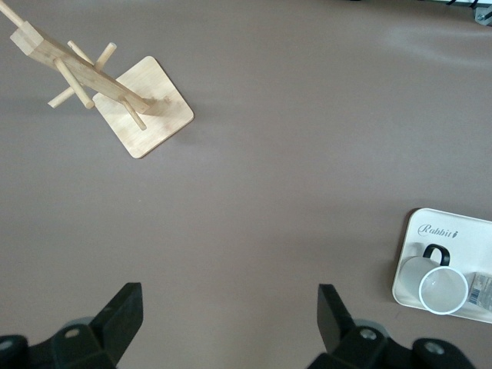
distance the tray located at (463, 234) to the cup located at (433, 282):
12.5 cm
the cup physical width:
9.3 cm
